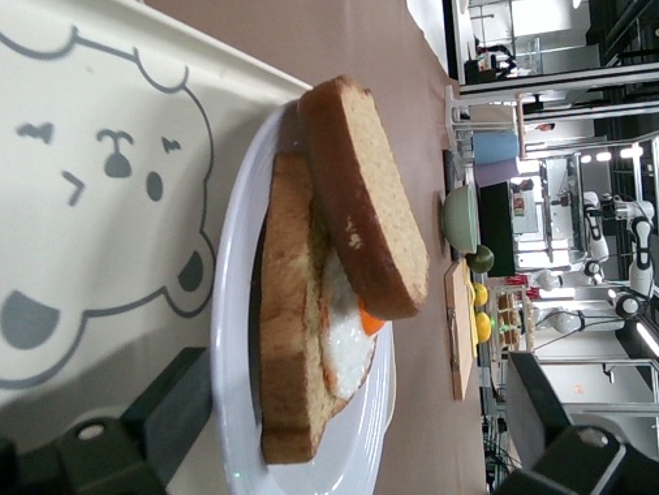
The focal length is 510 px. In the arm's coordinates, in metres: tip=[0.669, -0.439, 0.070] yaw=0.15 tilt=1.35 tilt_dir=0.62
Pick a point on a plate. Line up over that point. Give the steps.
Plate: at (237, 301)
Going straight down, the gripper lands at: (253, 380)
Gap right in the image: about -0.016 m
Gap up in the image: about 0.025 m
Image right, in the arm's axes = (cos(yaw), sin(yaw)) = (cos(0.15), sin(0.15)) = (0.989, 0.149)
Image up, in the arm's axes = (-sin(yaw), cos(yaw)) = (-0.149, 0.989)
Move = gap right * image right + gap up * image up = -0.016 * (0.989, 0.149) + 0.025 * (-0.149, 0.989) = (-0.020, 0.022) m
Goal = tip + move = (0.669, -0.439) + (-0.020, 0.022) = (0.649, -0.417) m
Length of the move = sqrt((-0.020)^2 + 0.022^2) = 0.030 m
Lined up before moving (within 0.02 m)? 0.030 >= 0.02, so no
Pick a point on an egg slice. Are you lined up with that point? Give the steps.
Egg slice: at (348, 341)
Going straight down, the gripper lands at: (253, 380)
Gap right in the image: about 0.058 m
Gap up in the image: about 0.017 m
Image right, in the arm's axes = (cos(yaw), sin(yaw)) = (cos(0.15), sin(0.15)) = (0.989, 0.149)
Image up, in the arm's axes = (-sin(yaw), cos(yaw)) = (-0.149, 0.989)
Move = gap right * image right + gap up * image up = 0.058 * (0.989, 0.149) + 0.017 * (-0.149, 0.989) = (0.055, 0.025) m
Goal = tip + move = (0.669, -0.439) + (0.055, 0.025) = (0.724, -0.414) m
Length of the move = sqrt(0.055^2 + 0.025^2) = 0.060 m
Lined up (within 0.02 m)? 0.060 >= 0.02, so no
